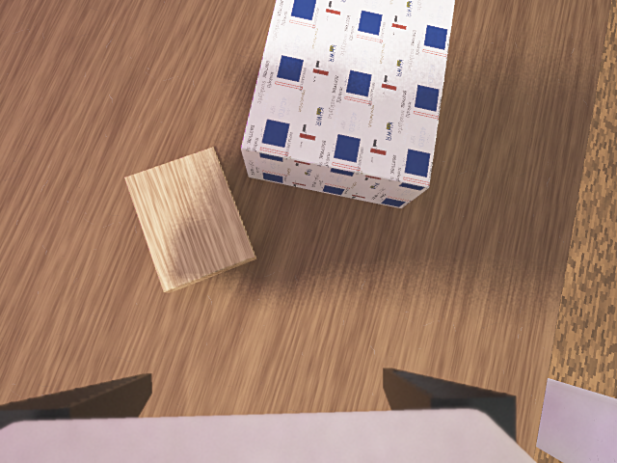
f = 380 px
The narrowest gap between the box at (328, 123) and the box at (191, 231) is 2.0 centimeters.
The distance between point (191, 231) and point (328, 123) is 14.5 centimeters.
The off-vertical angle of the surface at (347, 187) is 0 degrees.
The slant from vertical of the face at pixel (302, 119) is 90 degrees.
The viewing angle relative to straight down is 11 degrees.
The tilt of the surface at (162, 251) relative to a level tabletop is 0 degrees.
